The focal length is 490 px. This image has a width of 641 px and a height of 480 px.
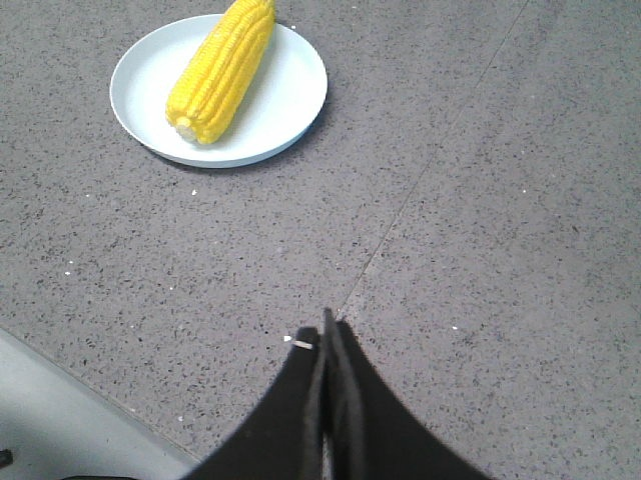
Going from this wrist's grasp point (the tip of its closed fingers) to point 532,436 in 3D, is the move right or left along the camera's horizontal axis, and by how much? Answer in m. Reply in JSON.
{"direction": "right", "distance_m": 0.126}

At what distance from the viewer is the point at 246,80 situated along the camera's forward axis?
0.416 m

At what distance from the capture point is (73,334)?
0.322 m

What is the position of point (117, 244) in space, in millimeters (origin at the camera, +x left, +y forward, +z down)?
(145, 360, 12)

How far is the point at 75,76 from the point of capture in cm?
45.4

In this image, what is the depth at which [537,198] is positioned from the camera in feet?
1.303

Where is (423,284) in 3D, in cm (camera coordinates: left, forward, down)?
(-7.5, 35.1, 4.0)

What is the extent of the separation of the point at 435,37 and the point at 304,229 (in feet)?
0.881

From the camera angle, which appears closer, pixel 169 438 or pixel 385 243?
pixel 169 438

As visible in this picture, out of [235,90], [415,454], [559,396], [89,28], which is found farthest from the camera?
[89,28]

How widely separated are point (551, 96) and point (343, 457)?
18.65 inches

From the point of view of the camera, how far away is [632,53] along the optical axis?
0.504 m

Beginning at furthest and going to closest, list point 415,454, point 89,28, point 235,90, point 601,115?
point 89,28 → point 601,115 → point 235,90 → point 415,454

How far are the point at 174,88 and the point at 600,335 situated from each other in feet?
1.164

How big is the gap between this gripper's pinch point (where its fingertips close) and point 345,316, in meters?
0.222

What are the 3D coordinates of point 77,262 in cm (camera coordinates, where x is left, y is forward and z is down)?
(16.9, 35.1, 2.4)

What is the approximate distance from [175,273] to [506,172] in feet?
0.902

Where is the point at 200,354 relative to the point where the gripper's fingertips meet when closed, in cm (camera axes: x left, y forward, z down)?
(7.8, 20.2, 4.9)

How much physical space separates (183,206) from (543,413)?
28.5 cm

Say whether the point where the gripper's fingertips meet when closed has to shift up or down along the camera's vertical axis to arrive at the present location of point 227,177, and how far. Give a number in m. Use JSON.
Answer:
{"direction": "up", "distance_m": 0.073}

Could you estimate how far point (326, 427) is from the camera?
0.304 ft

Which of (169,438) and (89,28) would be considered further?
(89,28)

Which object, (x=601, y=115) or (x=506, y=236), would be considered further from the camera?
(x=601, y=115)

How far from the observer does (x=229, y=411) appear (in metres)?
0.300

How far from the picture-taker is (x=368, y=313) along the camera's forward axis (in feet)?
1.108

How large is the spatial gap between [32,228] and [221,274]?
14.5 centimetres

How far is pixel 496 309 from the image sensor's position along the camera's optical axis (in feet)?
1.126
